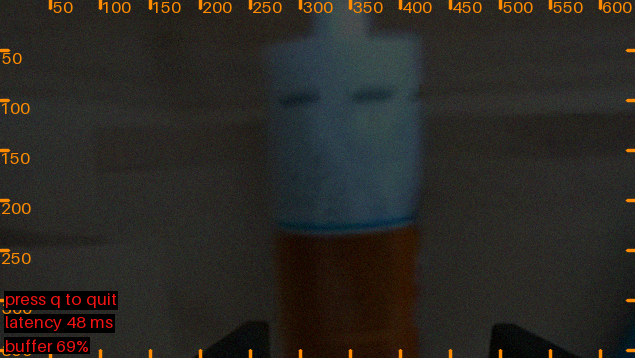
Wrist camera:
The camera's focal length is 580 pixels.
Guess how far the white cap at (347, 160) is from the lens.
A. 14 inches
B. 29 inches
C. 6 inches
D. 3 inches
C
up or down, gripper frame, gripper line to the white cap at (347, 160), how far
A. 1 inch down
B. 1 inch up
B
